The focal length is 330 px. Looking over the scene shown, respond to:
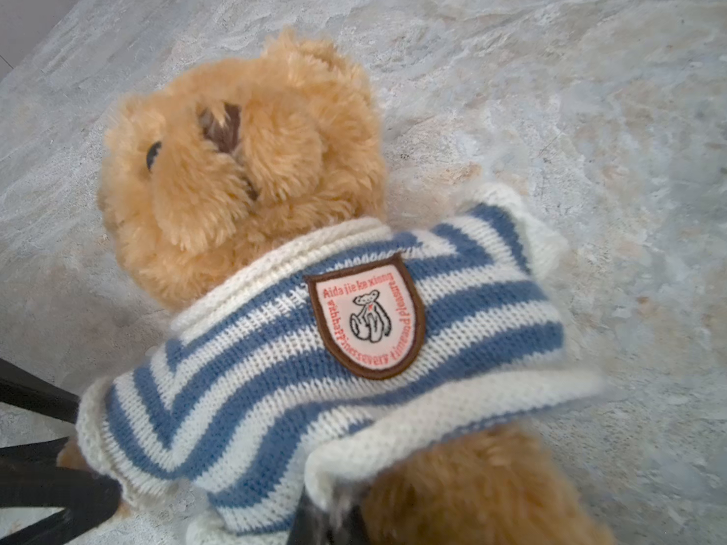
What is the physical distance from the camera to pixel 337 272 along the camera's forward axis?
110mm

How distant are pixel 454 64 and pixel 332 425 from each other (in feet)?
0.96

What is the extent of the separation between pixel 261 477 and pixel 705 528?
18.5 cm

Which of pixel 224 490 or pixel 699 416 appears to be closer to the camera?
pixel 224 490

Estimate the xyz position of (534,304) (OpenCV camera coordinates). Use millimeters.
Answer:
(55, 11, 116)

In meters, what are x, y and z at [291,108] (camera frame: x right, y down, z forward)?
(-0.026, -0.052, 0.116)

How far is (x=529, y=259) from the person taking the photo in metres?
0.14

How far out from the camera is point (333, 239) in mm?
117

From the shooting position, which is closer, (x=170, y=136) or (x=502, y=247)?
(x=170, y=136)

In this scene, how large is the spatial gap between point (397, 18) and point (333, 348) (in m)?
0.33

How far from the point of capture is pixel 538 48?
0.28m

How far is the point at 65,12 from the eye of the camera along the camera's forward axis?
1.545 feet

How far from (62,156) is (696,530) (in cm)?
50.2

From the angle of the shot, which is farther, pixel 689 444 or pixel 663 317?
pixel 663 317

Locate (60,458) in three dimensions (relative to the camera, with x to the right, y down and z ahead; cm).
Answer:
(-12.3, 7.0, 11.5)

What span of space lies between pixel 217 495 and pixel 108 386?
7.2 cm

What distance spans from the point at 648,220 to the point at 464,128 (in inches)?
4.75

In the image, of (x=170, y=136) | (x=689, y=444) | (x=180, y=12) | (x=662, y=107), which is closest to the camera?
(x=170, y=136)

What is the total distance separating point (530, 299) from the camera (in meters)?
0.12

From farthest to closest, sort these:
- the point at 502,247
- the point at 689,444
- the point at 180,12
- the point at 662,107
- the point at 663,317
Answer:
the point at 180,12 > the point at 662,107 > the point at 663,317 > the point at 689,444 > the point at 502,247

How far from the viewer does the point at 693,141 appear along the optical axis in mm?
234

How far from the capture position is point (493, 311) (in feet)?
0.37

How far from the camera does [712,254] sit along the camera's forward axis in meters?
0.20
